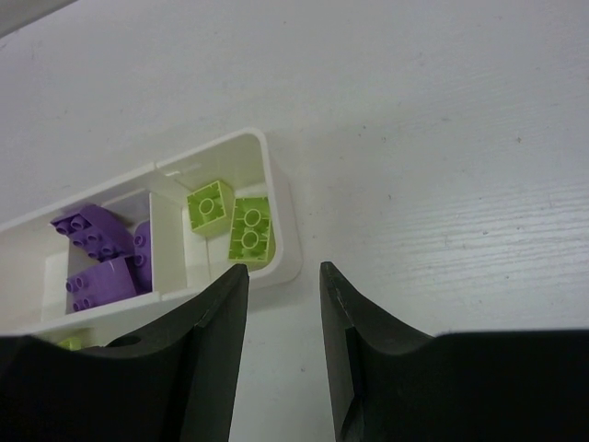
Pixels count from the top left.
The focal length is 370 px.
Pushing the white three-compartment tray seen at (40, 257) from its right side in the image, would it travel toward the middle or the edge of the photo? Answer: the edge
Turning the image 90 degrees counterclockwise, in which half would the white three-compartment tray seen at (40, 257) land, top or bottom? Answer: bottom
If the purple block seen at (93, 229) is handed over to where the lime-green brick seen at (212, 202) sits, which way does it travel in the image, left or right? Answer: right
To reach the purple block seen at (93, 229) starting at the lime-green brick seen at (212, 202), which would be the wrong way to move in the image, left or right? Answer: right
